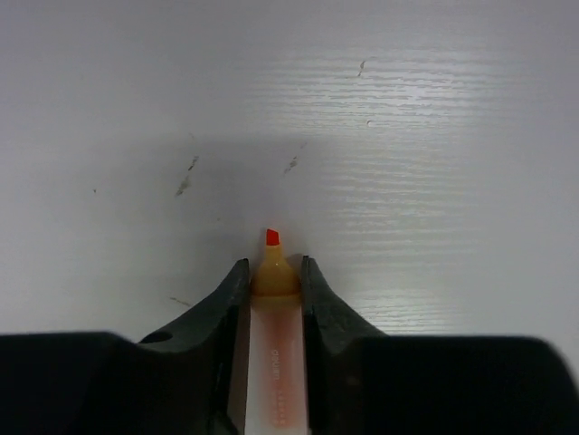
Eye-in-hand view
Operator: The point at (310, 122) is how far from the camera? (in inches) A rough figure will do.
Robot: 5 inches or so.
Operator: The point at (189, 197) or the point at (231, 329): which one is farther away from the camera?
Robot: The point at (189, 197) is further.
Operator: Tell me the distance from the viewpoint to the point at (557, 127). (in inches) A rough figure will do.
Robot: Approximately 5 inches.
Operator: Quick sanity check: the point at (295, 346) more than 3.7 inches out from the camera? (yes/no)
Robot: Yes.
Operator: Depth to the point at (375, 297), please. (in inches) A rough figure will do.
Robot: 6 inches.
Operator: How far is the point at (110, 227) from me, looking through this camera? (in inches) A rough figure will do.
Robot: Estimated at 6 inches.
